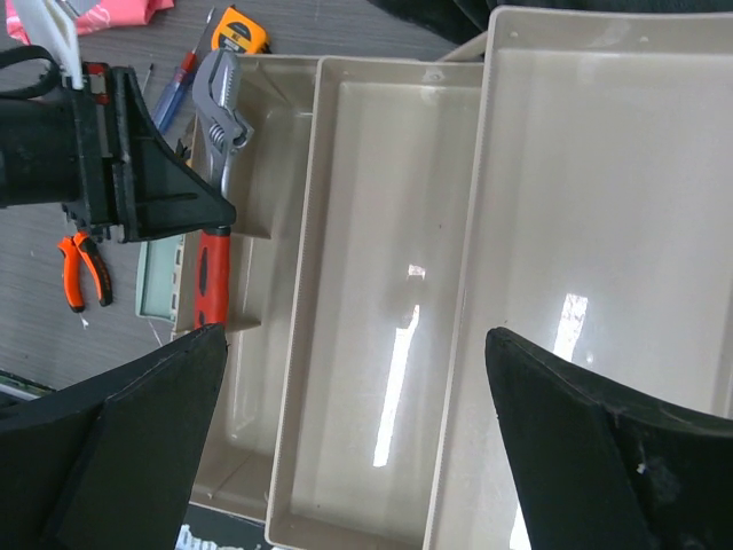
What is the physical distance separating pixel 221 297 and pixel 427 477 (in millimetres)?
218

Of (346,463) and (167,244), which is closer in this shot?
(346,463)

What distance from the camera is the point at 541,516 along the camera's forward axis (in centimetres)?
10.4

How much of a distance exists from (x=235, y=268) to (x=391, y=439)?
0.263 m

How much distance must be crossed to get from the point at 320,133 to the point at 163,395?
28.3cm

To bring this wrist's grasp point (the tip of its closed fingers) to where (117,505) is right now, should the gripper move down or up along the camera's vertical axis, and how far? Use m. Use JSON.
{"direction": "down", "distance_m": 0.025}

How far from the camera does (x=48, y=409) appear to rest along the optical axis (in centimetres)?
7.7

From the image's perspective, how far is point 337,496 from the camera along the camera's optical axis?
37.9 centimetres

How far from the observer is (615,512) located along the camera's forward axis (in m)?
0.073

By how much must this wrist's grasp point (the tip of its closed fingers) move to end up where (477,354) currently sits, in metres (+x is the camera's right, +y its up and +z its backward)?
(0.077, -0.030, -0.139)

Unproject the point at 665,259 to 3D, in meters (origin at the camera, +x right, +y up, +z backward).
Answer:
(0.183, 0.012, -0.266)

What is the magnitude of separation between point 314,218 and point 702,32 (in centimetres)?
26.0

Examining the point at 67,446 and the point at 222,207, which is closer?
the point at 67,446

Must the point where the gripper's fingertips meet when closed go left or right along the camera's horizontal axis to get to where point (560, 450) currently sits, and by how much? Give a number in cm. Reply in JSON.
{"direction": "right", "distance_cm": 4.4}

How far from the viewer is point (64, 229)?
58.1 centimetres

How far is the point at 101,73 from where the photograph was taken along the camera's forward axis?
0.239 meters

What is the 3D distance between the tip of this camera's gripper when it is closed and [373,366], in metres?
0.224

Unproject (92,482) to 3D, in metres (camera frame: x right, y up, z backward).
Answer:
(-0.046, -0.035, -0.077)

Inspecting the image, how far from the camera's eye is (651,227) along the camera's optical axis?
0.267m

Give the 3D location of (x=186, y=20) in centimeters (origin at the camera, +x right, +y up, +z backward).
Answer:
(-21.0, 31.3, -53.6)

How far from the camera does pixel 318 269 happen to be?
372 millimetres

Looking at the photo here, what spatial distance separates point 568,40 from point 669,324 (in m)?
0.178

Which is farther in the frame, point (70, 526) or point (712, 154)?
point (712, 154)

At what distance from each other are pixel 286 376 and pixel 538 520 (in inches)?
10.30

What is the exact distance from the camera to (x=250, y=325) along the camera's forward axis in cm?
50.5

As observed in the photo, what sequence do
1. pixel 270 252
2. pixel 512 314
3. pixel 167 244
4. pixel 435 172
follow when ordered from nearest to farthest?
pixel 512 314 < pixel 435 172 < pixel 167 244 < pixel 270 252

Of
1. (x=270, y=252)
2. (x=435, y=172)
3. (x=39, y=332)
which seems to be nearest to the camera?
(x=435, y=172)
